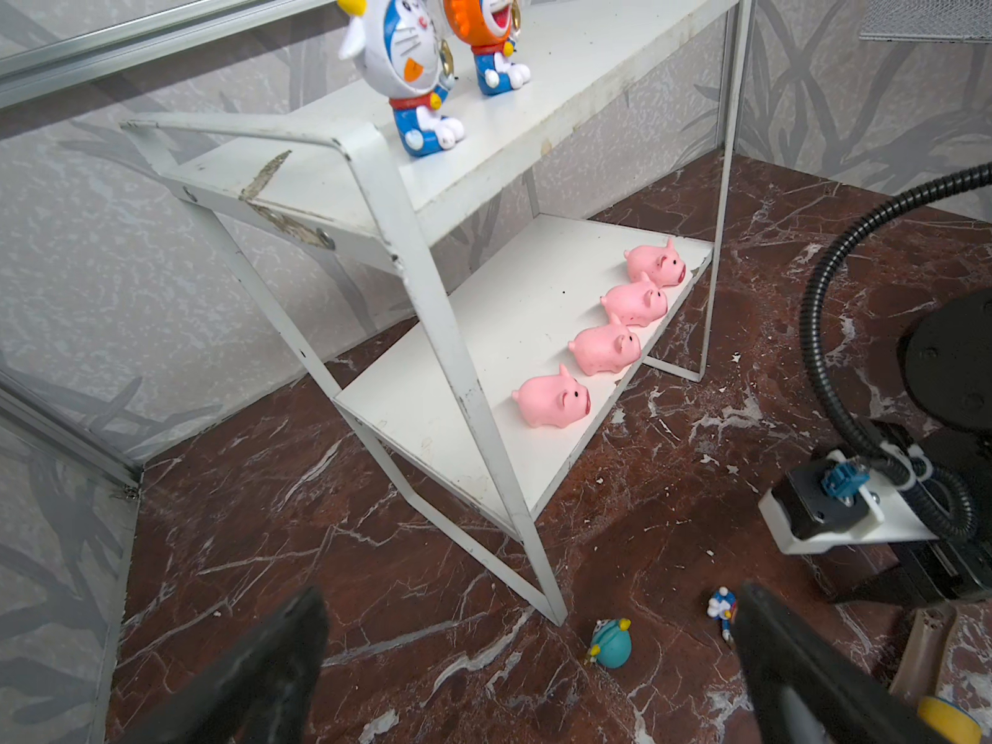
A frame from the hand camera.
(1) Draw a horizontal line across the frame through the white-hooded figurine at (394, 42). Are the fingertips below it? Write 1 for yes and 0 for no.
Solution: 1
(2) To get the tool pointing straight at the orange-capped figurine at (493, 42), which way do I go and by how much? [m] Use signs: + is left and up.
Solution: [0.013, 0.124]
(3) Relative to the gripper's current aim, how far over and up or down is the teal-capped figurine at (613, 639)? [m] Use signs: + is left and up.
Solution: [-0.062, -0.207]
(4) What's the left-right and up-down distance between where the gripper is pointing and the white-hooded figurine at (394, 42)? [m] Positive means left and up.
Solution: [0.039, 0.114]
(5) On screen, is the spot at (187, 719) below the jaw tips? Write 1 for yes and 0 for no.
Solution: 1
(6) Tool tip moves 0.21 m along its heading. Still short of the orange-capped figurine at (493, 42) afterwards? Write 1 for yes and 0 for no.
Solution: 0
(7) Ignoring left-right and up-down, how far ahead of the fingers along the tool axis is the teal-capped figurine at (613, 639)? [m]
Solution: 0.124
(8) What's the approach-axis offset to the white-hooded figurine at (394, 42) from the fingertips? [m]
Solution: 0.094
